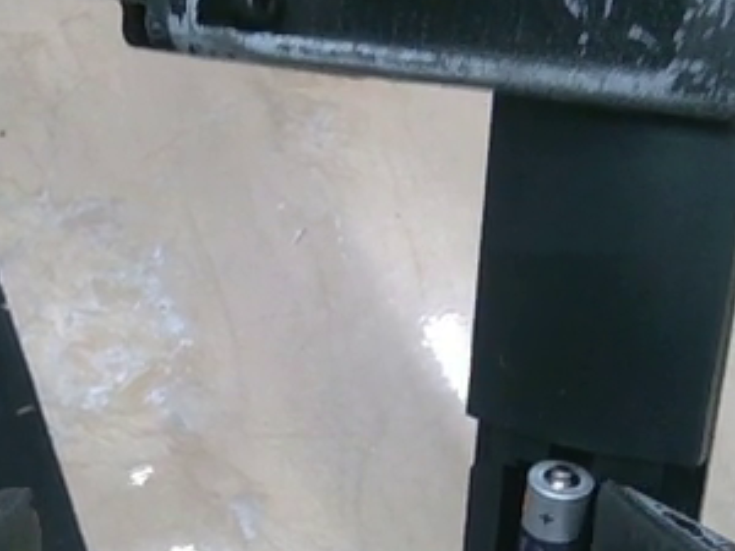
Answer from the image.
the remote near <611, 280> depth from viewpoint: 5.6 inches
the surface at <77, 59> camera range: 20.9 inches
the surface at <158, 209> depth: 18.8 inches
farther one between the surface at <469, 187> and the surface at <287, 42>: the surface at <469, 187>
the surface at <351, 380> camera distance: 16.6 inches
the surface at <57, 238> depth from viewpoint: 18.8 inches
